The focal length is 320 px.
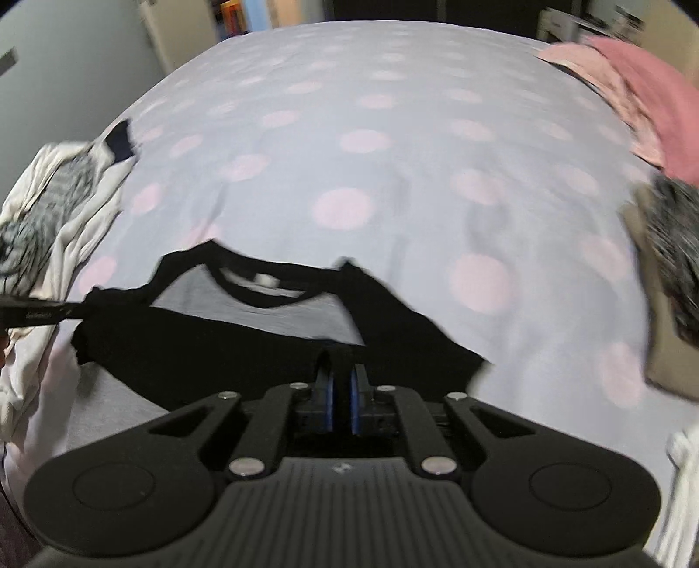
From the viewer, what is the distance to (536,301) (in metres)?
0.282

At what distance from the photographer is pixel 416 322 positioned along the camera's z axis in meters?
0.280

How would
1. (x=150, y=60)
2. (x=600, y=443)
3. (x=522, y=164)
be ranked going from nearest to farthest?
(x=600, y=443) < (x=522, y=164) < (x=150, y=60)

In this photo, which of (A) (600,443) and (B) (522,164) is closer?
(A) (600,443)

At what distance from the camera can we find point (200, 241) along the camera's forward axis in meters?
0.371

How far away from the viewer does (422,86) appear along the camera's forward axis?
547mm

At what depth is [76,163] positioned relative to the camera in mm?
414

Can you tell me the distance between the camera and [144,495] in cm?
4.3

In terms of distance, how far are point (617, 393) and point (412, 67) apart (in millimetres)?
732

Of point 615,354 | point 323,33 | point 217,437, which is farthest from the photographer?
point 323,33

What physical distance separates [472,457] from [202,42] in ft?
8.172

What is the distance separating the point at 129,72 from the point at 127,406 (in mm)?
1913

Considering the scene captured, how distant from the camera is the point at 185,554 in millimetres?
33

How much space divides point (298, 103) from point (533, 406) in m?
0.601

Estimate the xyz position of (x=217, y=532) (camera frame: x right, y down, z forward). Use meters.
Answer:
(-0.019, 0.037, 0.039)

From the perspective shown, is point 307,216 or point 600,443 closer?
point 600,443

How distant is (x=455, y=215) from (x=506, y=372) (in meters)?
0.184

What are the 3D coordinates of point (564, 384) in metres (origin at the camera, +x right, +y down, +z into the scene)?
(0.197, 0.079, 0.236)

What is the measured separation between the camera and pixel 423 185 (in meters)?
0.382

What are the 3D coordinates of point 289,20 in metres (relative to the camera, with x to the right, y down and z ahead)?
(-0.526, -2.804, 2.476)

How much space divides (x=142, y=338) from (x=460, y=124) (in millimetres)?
531

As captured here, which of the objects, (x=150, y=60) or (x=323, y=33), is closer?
(x=323, y=33)

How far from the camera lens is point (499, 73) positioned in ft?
1.942
